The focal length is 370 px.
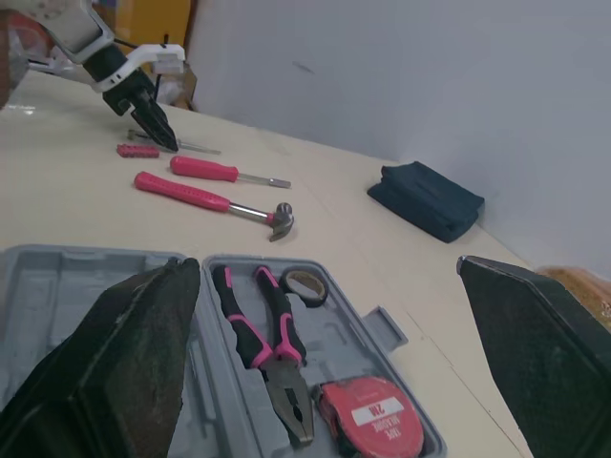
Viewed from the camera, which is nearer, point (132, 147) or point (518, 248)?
point (132, 147)

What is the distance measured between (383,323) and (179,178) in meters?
0.29

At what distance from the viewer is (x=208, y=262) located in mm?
311

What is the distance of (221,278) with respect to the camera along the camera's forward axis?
29.6 centimetres

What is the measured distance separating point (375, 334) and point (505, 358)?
0.25 m

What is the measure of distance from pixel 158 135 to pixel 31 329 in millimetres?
329

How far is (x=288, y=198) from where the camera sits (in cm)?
53.0

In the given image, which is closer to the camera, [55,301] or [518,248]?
[55,301]

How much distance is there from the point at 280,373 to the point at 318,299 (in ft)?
0.31

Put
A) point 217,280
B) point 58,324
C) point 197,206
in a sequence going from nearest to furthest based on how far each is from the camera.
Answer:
point 58,324 < point 217,280 < point 197,206

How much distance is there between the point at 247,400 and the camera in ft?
0.71

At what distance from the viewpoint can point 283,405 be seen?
0.716 ft

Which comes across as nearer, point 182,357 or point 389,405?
point 182,357

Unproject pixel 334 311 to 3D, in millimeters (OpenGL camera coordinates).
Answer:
(22, -70, -325)

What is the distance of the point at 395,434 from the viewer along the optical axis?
0.729ft

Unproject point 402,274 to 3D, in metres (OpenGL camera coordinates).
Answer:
(0.114, -0.054, -0.464)

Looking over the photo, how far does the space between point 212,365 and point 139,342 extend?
6.98 inches

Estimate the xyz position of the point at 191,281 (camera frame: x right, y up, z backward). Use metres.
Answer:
(-0.030, -0.013, -0.096)

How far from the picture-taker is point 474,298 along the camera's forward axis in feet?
0.31

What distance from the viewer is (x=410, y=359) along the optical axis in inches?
12.76

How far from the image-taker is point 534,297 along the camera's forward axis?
0.07 meters

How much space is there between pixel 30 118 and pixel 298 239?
347 mm

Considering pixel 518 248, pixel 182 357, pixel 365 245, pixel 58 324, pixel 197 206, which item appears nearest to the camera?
pixel 182 357
